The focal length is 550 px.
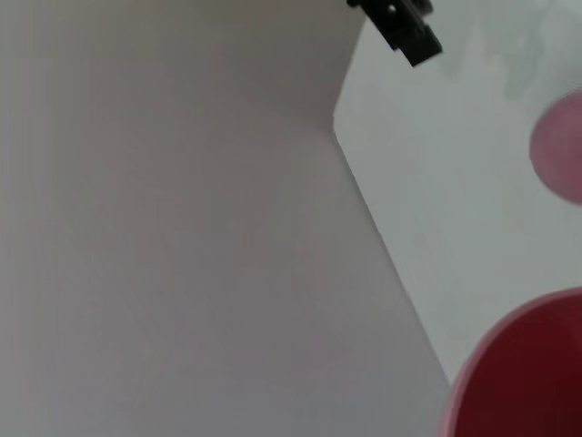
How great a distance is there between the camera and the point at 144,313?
477 mm

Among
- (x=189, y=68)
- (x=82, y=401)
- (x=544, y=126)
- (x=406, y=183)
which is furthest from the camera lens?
(x=189, y=68)

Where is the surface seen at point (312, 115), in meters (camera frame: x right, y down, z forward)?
(0.035, -0.134, 0.701)

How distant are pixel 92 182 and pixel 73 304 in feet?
0.427

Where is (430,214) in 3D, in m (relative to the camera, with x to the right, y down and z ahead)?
(0.127, -0.006, 0.484)

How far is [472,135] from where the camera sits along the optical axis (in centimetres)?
41.8

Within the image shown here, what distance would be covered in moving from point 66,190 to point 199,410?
24.2cm

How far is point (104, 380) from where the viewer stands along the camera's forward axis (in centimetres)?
43.9

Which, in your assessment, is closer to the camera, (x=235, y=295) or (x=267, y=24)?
(x=235, y=295)

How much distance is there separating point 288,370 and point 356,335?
0.072 metres

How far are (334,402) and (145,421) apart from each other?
150 millimetres

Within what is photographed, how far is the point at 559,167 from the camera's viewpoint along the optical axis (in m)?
0.322

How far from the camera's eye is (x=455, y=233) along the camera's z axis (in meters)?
0.449

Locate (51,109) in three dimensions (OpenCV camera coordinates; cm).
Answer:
(-24.3, -11.6, 58.3)

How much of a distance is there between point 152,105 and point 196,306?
257 mm

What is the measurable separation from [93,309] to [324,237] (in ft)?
0.780

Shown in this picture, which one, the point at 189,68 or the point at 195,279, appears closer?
the point at 195,279

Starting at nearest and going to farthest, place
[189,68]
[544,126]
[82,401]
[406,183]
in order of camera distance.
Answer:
[544,126]
[82,401]
[406,183]
[189,68]

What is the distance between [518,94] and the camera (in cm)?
36.6

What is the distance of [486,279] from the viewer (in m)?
0.412

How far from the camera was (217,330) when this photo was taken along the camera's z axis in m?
0.484

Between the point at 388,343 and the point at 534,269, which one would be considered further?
the point at 388,343

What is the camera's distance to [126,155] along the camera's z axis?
572 millimetres
